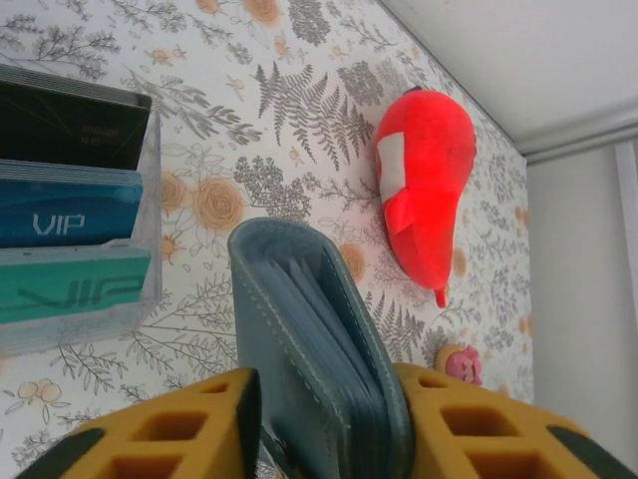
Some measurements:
In order to align with the teal VIP card located at 45,281, should the arm translate left or right? -> Left
Am I supposed to move up or down in my camera frame to point at the blue VIP card located at 54,205? -> Up
How far does the blue VIP card located at 54,205 sit to either side of the jaws? A rough figure will do. Say it as you would aloud. -> Left twelve centimetres
How far does the card holder located at 335,416 sit from the gripper fingertips? A rough figure will do. Say it as you would aloud. -> Three centimetres
